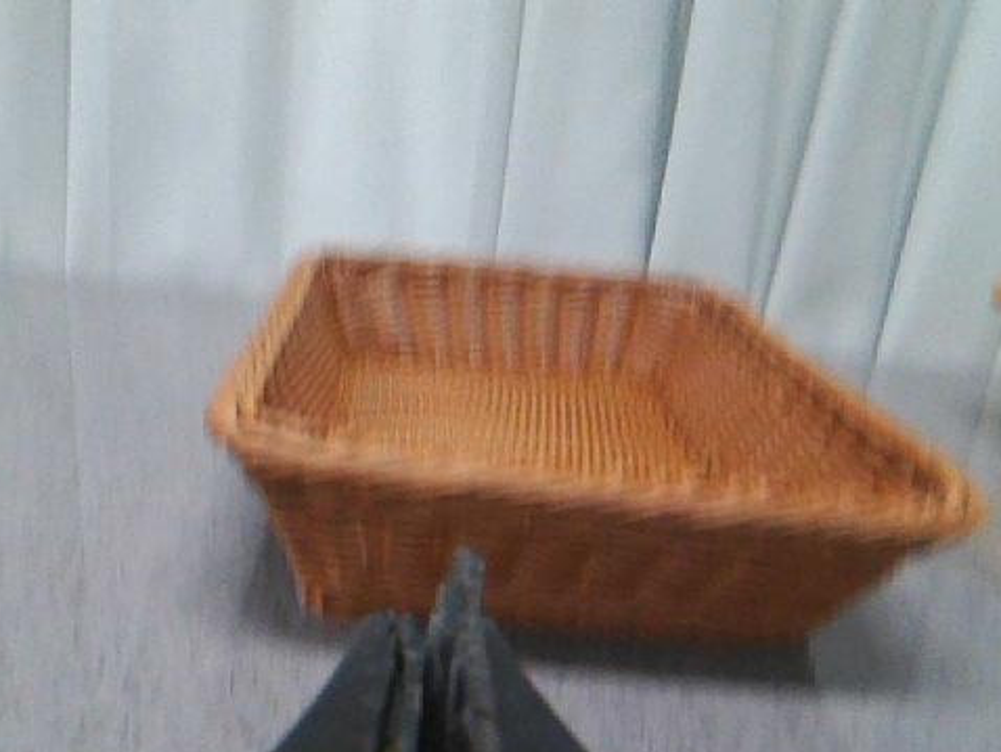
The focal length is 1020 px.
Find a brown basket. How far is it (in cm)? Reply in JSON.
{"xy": [637, 434], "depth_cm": 52.4}
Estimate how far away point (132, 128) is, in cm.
72.5
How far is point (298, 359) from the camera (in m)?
0.435
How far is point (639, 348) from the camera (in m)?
0.600
